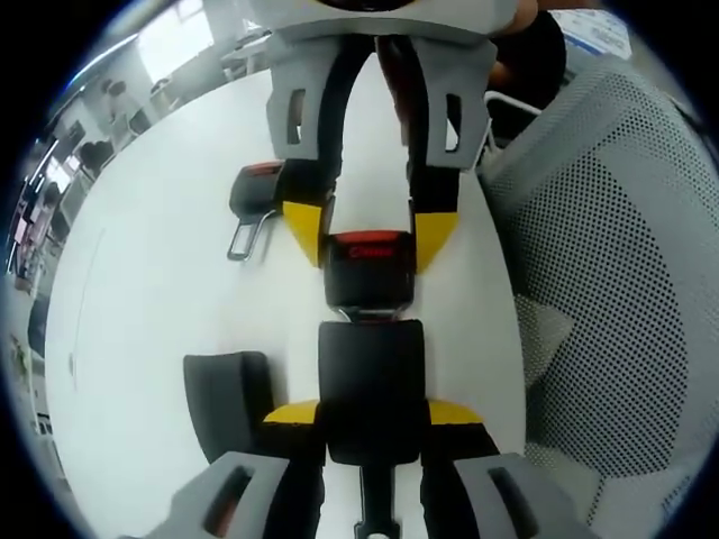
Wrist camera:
Operator: camera to pixel 221,110 distance pls
Report lengths in cm.
Robot: 26.2
Operator: Tell me how far into the scene pixel 330,98 sits, measured from the camera. Report lengths in cm.
Robot: 8.5
Operator: Which is nearer to us in this shot, pixel 462,262 or pixel 326,92?
Robot: pixel 326,92
Operator: Tell me how far into the scene pixel 530,175 sits, measured from the camera. Report lengths in cm.
Robot: 13.9
Operator: What is the depth value of pixel 254,199? Report lengths in cm.
Robot: 15.4
Operator: I'd like the distance from the camera to pixel 367,383. Report lengths in cm.
Robot: 9.6
